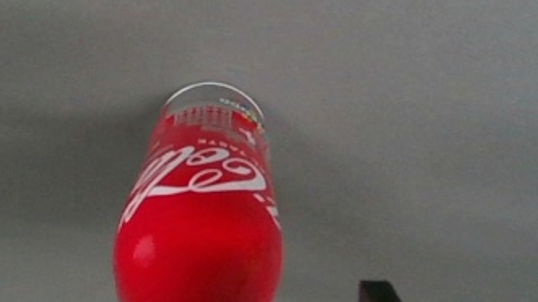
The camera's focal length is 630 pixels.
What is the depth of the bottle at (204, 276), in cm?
17.2
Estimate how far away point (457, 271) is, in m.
0.316
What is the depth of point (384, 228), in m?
0.310
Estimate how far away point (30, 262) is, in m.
0.316
